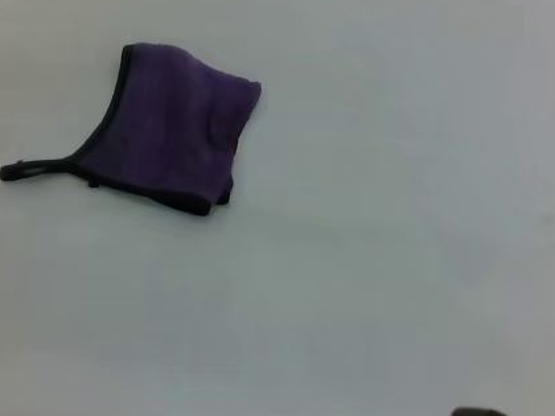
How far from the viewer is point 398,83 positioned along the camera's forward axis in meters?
0.635

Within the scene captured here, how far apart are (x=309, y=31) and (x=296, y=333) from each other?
0.269 m

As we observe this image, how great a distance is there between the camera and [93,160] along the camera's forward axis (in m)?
0.567

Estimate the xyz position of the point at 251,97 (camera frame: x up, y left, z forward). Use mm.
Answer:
(84, 20, 609)

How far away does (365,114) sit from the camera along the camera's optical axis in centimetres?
61.5

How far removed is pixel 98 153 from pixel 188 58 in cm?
10.6

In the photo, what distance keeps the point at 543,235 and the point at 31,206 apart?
35.3 centimetres

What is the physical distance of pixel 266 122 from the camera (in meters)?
0.604

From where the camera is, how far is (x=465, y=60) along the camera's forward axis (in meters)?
0.654

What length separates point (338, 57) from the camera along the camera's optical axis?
64.6 cm

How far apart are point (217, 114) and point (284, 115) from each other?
5.1cm

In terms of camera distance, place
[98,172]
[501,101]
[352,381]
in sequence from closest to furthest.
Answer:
1. [352,381]
2. [98,172]
3. [501,101]

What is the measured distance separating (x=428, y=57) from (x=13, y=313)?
373mm

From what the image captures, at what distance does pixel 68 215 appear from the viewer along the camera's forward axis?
54.6cm

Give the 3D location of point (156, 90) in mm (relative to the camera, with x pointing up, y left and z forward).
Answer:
(88, 90, 601)

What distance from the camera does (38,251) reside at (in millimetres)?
529

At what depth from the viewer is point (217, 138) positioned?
58.8cm

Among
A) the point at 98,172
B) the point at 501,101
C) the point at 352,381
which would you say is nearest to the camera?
the point at 352,381

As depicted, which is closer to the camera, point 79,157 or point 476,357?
point 476,357

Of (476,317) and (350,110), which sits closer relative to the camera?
(476,317)

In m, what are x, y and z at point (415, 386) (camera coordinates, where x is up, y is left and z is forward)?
(-0.110, -0.085, 0.496)

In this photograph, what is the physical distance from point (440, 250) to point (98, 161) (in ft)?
0.807
